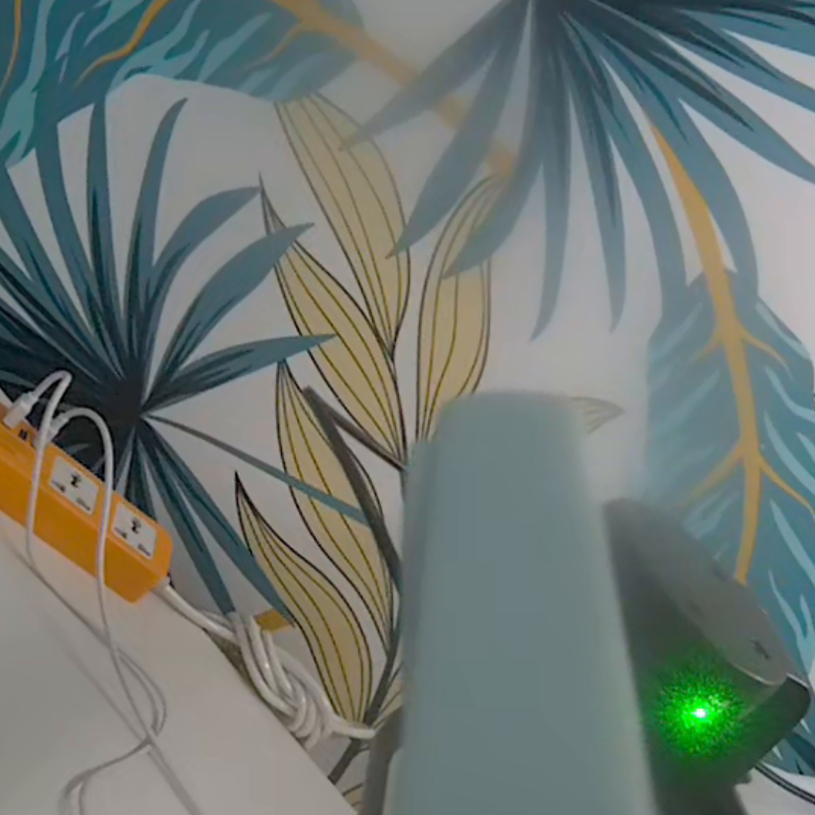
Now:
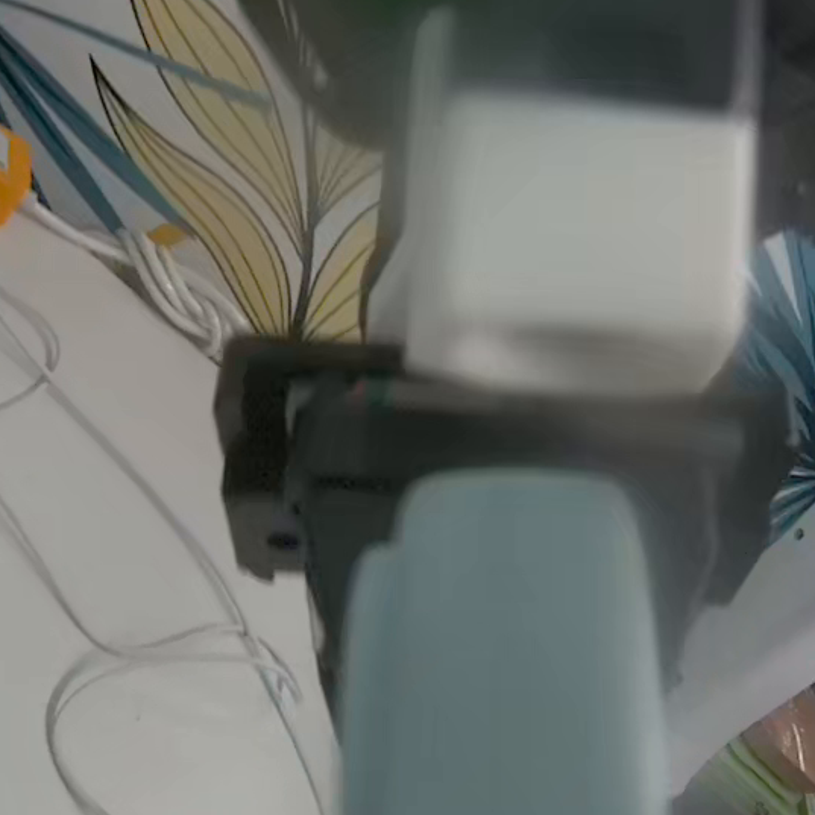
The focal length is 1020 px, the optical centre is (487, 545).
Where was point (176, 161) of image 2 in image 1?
[291, 561]
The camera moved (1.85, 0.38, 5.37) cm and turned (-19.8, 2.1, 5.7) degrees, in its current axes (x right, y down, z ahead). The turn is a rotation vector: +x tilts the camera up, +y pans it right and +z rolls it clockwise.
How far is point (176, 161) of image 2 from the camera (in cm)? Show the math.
Match in image 1: (291, 561)
Lens distortion: small, but non-square pixels can throw off triangulation
Depth by eye ≈ 69.2 cm
